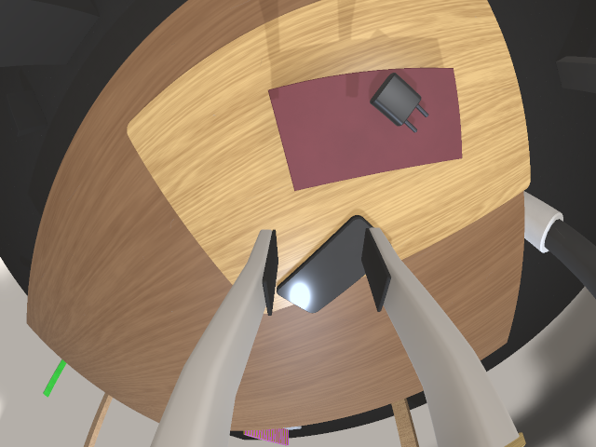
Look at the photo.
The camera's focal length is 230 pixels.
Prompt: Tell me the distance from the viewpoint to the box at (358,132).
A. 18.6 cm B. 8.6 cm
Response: A

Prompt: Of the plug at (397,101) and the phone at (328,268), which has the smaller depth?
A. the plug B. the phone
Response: A

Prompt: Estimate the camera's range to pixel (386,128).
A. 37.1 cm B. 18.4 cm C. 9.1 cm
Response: B

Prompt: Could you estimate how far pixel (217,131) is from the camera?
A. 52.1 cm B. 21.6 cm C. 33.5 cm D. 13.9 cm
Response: B

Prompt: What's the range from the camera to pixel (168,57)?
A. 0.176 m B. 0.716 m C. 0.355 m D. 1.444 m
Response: A

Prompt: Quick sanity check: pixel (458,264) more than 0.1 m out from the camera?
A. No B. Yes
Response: B

